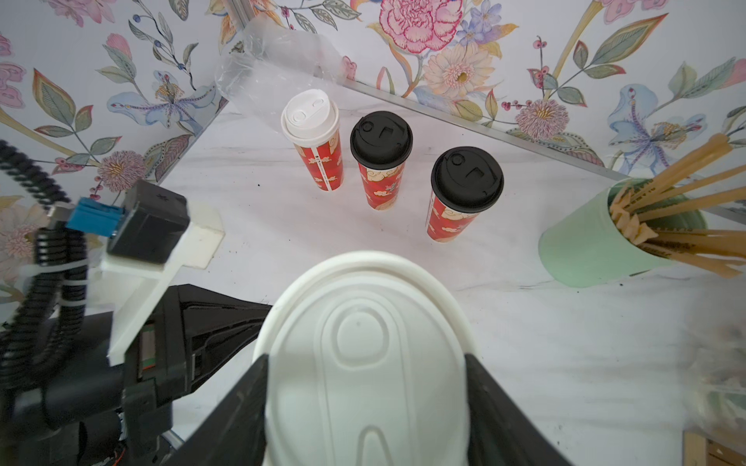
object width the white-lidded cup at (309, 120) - 7.3 cm.
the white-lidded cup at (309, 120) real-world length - 13.5 cm.
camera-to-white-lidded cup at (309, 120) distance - 37.1 cm.
